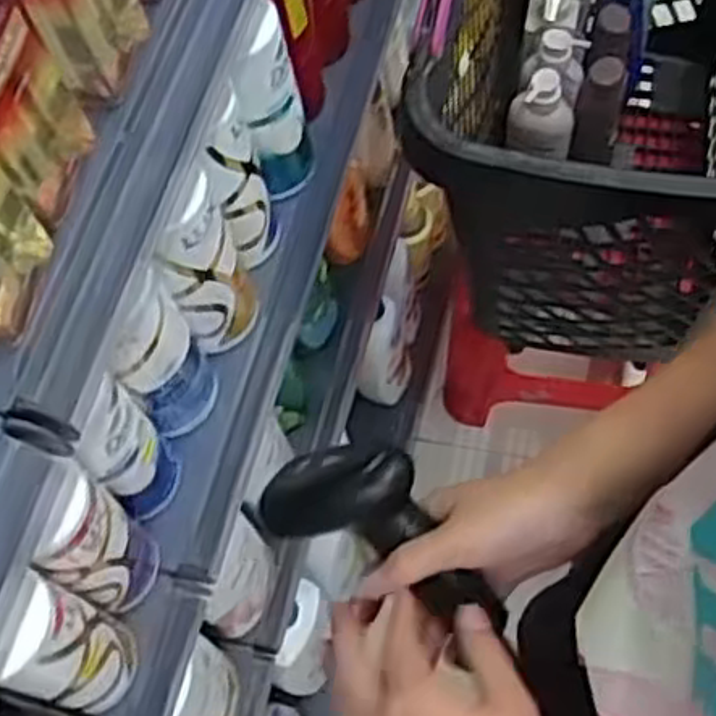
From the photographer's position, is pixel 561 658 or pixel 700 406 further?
pixel 561 658

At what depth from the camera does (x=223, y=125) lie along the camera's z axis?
0.738m

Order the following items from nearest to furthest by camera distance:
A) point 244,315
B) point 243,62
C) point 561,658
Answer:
point 561,658 < point 243,62 < point 244,315

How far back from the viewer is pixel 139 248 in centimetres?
68.4

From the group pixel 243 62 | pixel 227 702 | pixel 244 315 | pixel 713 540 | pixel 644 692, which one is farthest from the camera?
pixel 227 702

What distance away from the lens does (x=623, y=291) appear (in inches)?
38.94

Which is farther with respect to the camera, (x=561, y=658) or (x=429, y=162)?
(x=429, y=162)

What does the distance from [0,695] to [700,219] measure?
58.3cm

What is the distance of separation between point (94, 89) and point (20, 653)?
0.314 metres

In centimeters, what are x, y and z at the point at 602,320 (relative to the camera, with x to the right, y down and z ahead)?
(25.6, -3.9, 106.5)

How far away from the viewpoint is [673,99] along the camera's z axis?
1.354 m

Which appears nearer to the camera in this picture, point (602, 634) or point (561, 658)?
point (602, 634)

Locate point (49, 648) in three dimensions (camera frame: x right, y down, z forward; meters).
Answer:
(-0.172, 0.162, 0.622)

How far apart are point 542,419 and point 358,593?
981 millimetres

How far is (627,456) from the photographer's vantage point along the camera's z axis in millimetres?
547

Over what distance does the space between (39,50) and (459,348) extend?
1187 millimetres

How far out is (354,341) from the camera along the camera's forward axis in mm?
1395

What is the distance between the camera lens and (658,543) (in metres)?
0.442

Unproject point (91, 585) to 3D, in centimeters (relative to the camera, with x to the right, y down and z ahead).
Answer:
(-17.2, 14.7, 71.4)

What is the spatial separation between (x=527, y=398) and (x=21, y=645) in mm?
1013

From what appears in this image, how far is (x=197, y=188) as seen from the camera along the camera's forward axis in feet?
2.302

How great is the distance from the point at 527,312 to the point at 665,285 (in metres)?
0.174

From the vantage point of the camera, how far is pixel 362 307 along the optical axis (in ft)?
4.405
